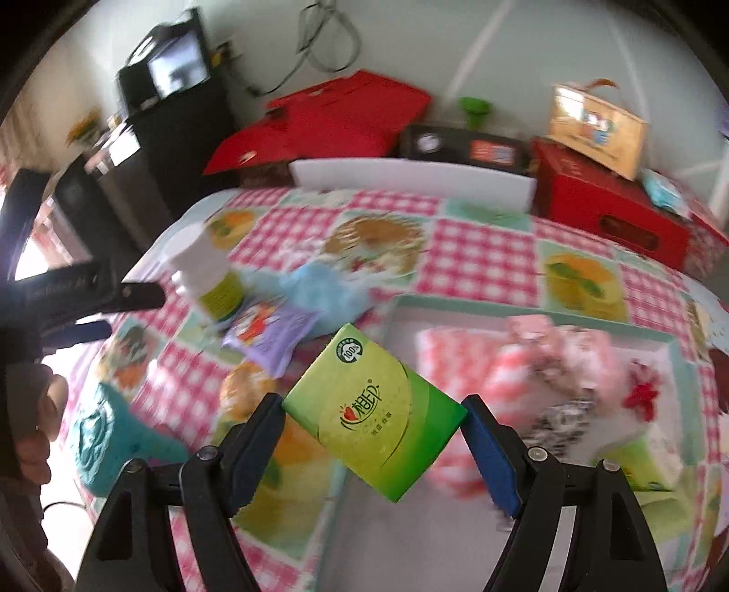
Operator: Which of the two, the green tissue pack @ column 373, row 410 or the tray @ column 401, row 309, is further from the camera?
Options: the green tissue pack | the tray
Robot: the tray
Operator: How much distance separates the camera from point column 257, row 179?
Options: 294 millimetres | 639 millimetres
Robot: 639 millimetres
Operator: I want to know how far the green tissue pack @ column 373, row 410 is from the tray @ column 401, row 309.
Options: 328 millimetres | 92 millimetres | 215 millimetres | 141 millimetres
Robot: 141 millimetres
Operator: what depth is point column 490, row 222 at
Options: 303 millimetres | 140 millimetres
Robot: 303 millimetres
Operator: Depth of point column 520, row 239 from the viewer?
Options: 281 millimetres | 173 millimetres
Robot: 281 millimetres
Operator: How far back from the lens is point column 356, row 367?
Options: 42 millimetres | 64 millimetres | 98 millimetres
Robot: 98 millimetres
